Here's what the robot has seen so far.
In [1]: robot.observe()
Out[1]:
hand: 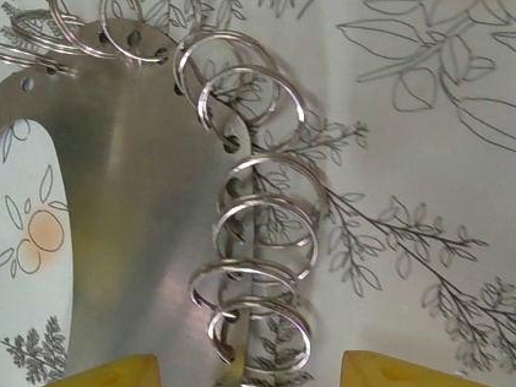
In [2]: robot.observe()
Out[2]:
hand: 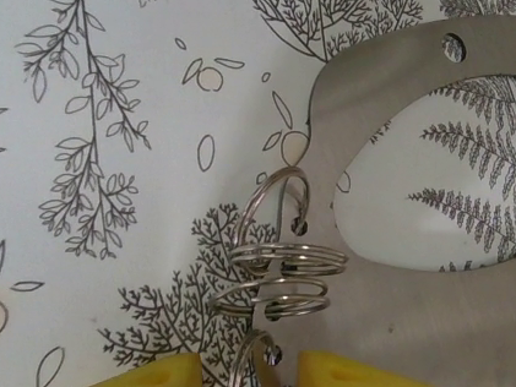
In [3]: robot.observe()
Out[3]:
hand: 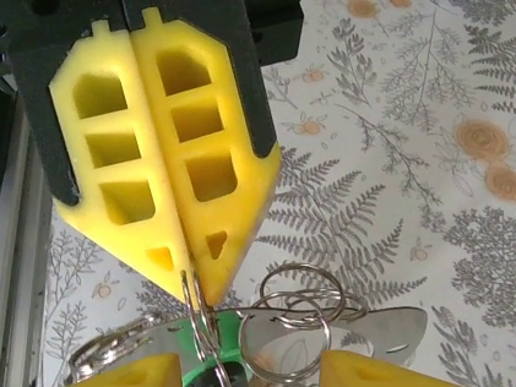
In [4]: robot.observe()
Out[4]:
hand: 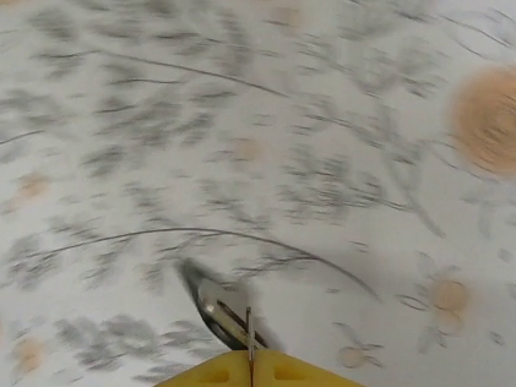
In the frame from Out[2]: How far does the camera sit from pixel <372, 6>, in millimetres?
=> 128
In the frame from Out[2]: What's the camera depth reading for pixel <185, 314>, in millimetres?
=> 96
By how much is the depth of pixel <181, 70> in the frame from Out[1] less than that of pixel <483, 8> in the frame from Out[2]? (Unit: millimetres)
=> 31
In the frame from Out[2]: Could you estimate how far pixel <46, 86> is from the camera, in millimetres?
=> 90
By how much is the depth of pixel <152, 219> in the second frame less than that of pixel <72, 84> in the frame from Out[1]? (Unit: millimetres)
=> 32
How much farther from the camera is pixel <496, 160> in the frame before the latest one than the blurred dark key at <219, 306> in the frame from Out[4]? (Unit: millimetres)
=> 167
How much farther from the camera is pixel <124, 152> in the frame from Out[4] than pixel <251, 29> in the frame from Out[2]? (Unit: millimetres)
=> 89
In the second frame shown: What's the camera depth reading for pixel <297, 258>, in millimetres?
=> 108
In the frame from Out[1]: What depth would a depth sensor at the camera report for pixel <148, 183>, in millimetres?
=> 121
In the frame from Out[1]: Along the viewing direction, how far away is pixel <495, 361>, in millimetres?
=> 95
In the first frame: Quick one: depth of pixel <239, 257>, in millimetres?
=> 113
